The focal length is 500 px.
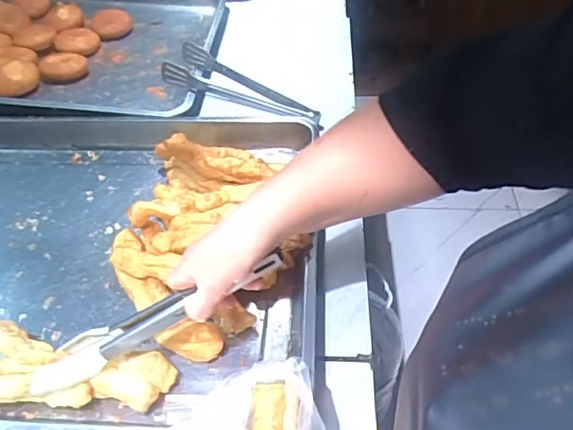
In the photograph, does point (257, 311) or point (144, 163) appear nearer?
point (257, 311)

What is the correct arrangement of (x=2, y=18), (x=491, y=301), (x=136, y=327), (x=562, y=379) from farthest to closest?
(x=2, y=18) → (x=136, y=327) → (x=491, y=301) → (x=562, y=379)

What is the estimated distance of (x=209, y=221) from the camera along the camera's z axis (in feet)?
2.155

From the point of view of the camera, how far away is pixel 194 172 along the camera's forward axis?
74.4cm

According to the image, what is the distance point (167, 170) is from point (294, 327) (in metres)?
0.337

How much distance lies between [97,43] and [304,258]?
0.739 m

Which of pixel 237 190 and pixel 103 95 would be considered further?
pixel 103 95

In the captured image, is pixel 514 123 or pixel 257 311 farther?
pixel 257 311

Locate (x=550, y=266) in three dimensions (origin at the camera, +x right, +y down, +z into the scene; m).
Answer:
(0.101, 0.020, 0.192)

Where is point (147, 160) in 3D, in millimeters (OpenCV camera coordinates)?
(-228, -89, 822)

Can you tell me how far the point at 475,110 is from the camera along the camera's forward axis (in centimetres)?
34.3

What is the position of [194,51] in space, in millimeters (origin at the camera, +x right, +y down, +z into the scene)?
(-168, -297, 914)

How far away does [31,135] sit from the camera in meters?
0.840

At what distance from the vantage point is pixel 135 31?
1.128 meters

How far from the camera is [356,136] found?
407 millimetres

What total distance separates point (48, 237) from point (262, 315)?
0.341 m

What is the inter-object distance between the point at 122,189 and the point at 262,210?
41.5 centimetres

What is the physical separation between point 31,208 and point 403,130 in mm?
603

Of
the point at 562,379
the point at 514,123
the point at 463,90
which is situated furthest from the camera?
the point at 463,90

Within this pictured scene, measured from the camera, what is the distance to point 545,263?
195 mm

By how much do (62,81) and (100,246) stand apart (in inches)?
16.65

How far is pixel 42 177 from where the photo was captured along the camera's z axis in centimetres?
79.9

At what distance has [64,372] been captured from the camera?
53.6 centimetres
